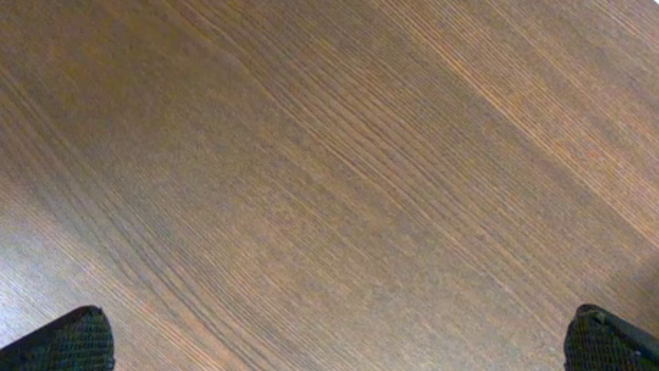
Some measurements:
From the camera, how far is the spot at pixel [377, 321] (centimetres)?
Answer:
35.5 cm or so.
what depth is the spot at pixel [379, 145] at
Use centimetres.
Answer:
The camera is 35.4 cm from the spot at pixel [379, 145].
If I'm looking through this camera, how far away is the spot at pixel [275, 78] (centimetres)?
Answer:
Close to 35.3 cm.
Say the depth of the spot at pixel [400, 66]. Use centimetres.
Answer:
Roughly 35.3 cm from the viewpoint.
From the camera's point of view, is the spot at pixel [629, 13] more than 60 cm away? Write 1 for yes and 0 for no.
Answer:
0
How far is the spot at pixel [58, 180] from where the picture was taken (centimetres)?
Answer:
The depth is 35.4 cm.
